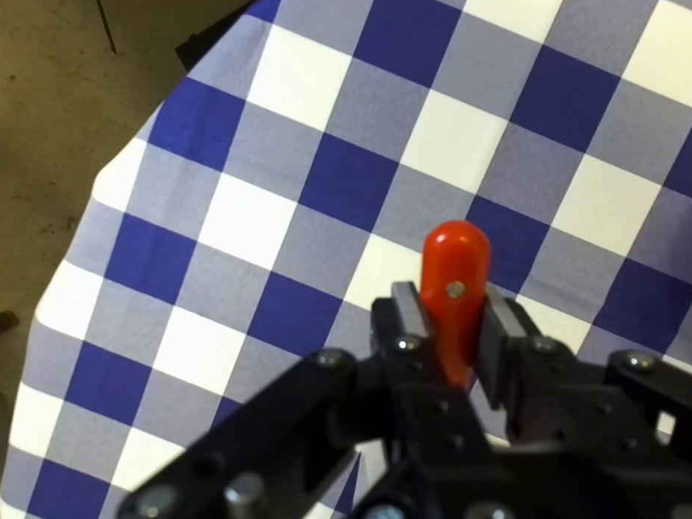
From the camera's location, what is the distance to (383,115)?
11.36 inches

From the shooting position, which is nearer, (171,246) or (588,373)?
(588,373)

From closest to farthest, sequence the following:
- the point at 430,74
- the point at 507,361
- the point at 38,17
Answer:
the point at 507,361, the point at 430,74, the point at 38,17

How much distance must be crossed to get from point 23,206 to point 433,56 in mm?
1047

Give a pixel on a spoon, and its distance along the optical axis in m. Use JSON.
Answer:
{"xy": [456, 252], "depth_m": 0.150}

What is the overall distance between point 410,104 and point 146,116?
882 mm

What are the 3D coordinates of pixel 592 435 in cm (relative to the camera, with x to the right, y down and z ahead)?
(4.2, 3.0, 9.3)

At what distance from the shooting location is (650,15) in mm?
273

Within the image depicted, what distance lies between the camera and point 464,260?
15.1 cm

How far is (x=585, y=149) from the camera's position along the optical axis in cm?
28.7

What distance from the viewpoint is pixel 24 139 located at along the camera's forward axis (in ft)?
3.435

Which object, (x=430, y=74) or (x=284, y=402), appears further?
(x=430, y=74)

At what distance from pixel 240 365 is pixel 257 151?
0.410 ft

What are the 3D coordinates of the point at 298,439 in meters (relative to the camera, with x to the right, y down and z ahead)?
(-0.009, 0.033, 0.100)

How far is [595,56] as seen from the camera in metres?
0.278

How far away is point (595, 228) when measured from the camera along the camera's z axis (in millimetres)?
294

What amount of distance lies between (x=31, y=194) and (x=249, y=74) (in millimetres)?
967

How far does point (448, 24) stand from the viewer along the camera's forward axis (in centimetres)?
27.9
